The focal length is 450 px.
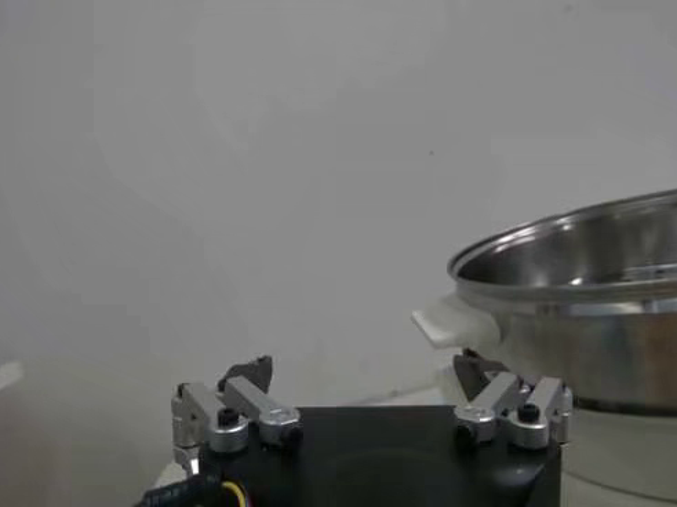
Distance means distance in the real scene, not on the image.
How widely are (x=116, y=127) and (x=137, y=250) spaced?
165 mm

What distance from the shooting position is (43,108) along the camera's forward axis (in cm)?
59.2

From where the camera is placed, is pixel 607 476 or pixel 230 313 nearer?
pixel 607 476

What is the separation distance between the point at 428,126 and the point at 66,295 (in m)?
0.55

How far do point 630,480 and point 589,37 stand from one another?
1.869 ft

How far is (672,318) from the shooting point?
0.22 meters

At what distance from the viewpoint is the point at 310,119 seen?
1.990ft

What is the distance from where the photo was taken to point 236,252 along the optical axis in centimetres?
62.8

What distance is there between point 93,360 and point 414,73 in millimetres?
599

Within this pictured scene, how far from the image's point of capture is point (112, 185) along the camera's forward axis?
1.999 feet

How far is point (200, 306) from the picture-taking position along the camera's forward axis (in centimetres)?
63.7

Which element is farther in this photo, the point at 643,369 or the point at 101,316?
the point at 101,316

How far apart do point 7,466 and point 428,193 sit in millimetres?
732

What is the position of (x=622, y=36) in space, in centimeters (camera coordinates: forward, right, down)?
(60.2, 38.1, -29.1)

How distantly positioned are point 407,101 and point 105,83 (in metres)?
0.40

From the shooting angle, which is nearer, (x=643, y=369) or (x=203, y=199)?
(x=643, y=369)

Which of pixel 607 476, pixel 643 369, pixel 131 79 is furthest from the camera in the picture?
pixel 131 79

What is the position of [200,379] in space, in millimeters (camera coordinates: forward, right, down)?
(653, -200, 182)

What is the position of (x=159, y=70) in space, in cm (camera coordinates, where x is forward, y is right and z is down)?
(59.2, -23.5, -23.8)

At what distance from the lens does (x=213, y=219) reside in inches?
24.43

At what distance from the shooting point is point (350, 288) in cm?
64.1

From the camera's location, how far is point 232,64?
0.59 metres

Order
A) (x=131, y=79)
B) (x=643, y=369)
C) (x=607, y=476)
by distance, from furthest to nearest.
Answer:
(x=131, y=79)
(x=607, y=476)
(x=643, y=369)
